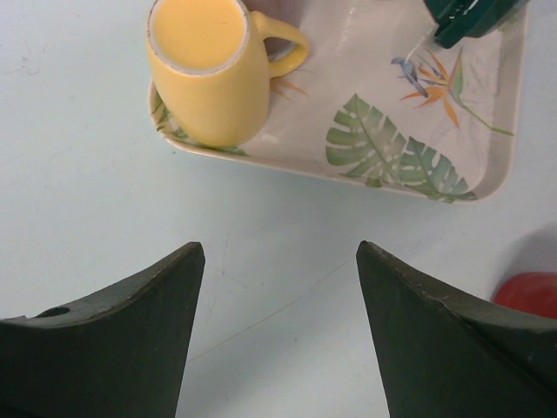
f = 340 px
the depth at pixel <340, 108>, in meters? 0.291 m
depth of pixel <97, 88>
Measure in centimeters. 28.1 cm
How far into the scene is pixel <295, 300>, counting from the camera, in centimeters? 27.6 cm
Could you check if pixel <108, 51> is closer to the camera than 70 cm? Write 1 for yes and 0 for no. 1
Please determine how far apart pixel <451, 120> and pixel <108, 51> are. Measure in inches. 11.9 in
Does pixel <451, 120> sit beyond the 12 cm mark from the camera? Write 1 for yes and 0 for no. 1
